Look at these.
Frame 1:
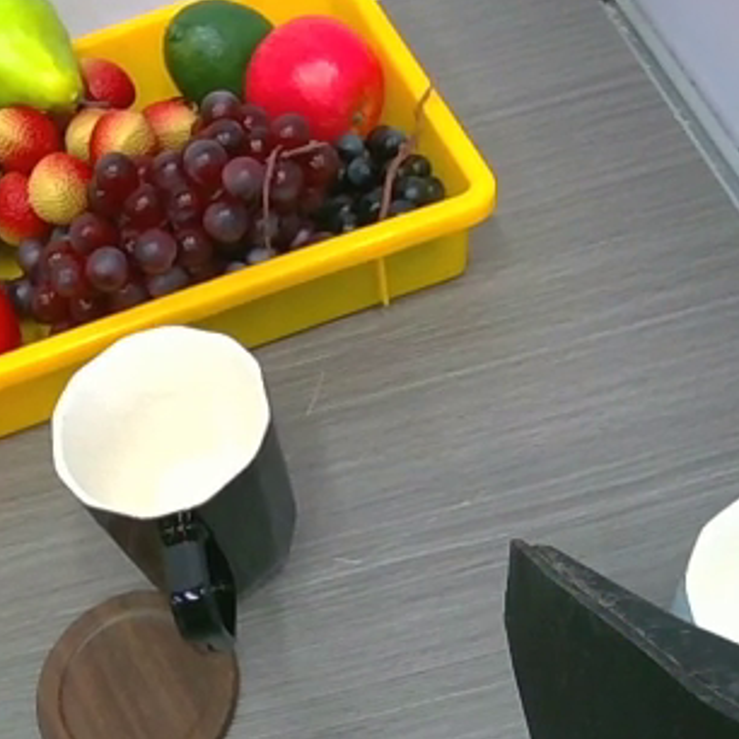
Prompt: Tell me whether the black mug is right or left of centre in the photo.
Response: left

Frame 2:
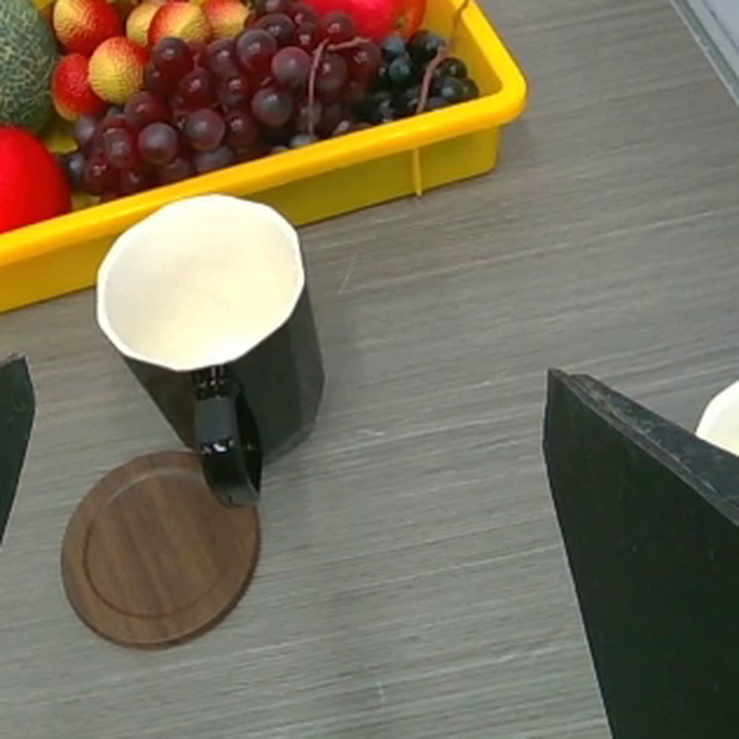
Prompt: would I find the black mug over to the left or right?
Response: left

